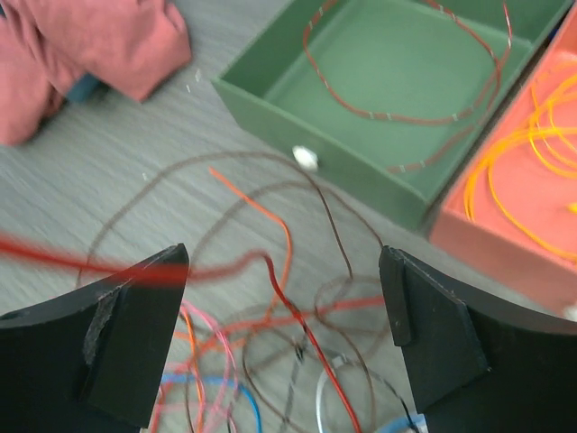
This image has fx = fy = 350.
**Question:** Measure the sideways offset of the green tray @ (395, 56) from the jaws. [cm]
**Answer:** Roughly 9.6 centimetres to the right for the green tray @ (395, 56).

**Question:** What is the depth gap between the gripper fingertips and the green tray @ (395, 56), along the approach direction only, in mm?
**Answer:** 230 millimetres.

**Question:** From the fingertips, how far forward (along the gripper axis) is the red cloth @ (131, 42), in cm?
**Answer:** 25.9 centimetres along the approach axis.

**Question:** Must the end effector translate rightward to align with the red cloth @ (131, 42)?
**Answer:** no

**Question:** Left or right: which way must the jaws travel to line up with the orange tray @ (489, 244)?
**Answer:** right

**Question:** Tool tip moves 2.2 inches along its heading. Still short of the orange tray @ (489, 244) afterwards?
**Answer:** no

